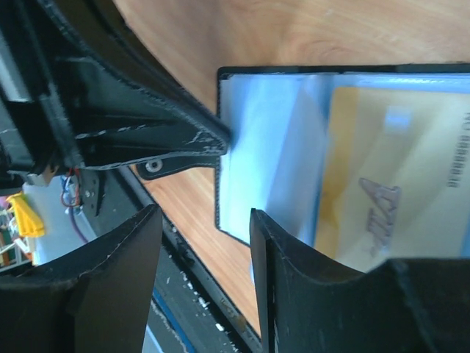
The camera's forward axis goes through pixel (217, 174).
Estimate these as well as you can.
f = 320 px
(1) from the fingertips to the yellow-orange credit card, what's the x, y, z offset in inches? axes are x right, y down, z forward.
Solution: 2.9, -1.2, -1.5
